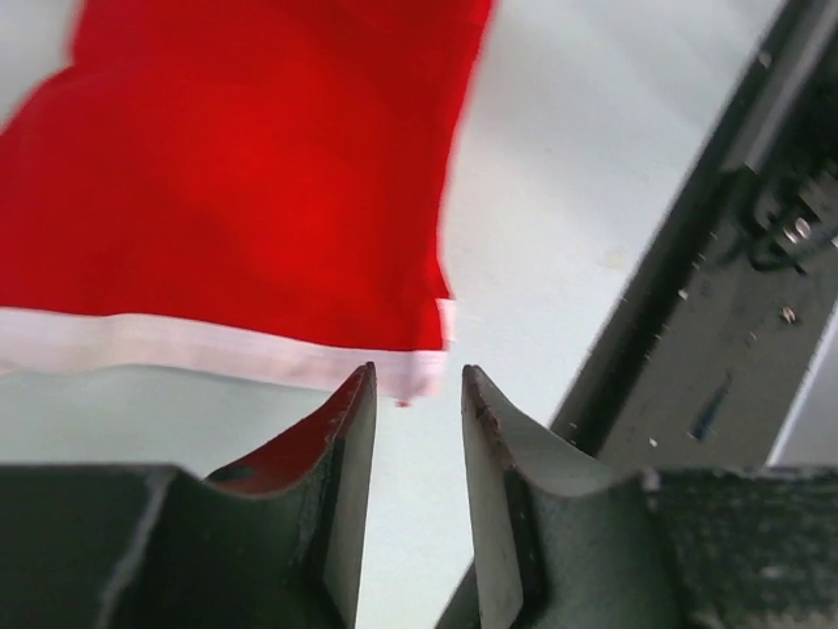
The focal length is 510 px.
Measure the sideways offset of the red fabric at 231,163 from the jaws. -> Close to 0.078 meters left.
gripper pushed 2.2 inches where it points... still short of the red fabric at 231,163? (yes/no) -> yes
